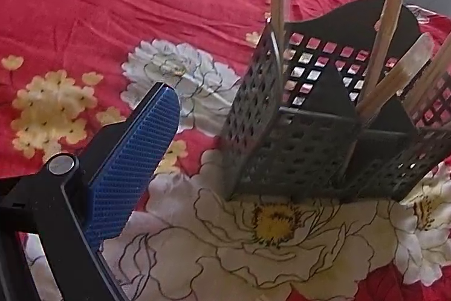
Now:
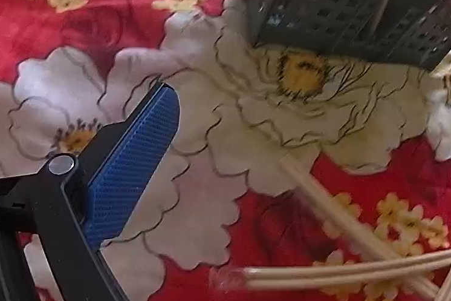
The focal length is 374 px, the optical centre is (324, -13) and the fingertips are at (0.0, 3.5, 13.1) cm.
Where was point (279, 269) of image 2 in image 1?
out of view
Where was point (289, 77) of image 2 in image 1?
[262, 227]
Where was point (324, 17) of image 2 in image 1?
[292, 174]
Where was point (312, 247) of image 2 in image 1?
out of view
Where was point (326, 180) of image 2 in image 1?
out of view
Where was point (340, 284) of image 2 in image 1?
out of view
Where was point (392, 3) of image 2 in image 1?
[355, 159]
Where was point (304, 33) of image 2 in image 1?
[276, 185]
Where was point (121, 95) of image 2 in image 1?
[116, 252]
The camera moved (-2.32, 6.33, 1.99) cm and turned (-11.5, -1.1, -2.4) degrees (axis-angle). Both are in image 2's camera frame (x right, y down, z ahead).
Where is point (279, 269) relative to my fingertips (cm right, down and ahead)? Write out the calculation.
Match in image 1: out of view, so can't triangulate
Depth ≈ 12.8 cm
Right of the camera ≈ -2.0 cm
Down from the camera ≈ 12.3 cm
From the fingertips = (right, down, depth) - fingertips = (-2.0, 12.3, 12.8) - (0.0, 3.5, 13.1) = (-2.0, 8.8, -0.3) cm
Between the fingers? no
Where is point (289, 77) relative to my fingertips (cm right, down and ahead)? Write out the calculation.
Match in image 1: (262, 227)
Lens distortion: too large to triangulate
Depth ≈ 23.8 cm
Right of the camera = (x - centre x) * depth / focal length = (289 - 324) * 23.8 / 374 = -2.2 cm
Down from the camera = (y - centre y) * depth / focal length = (77 - (-13)) * 23.8 / 374 = 5.7 cm
From the fingertips = (right, down, depth) - fingertips = (-2.2, 5.7, 23.8) - (0.0, 3.5, 13.1) = (-2.2, 2.2, 10.7) cm
Between the fingers? no
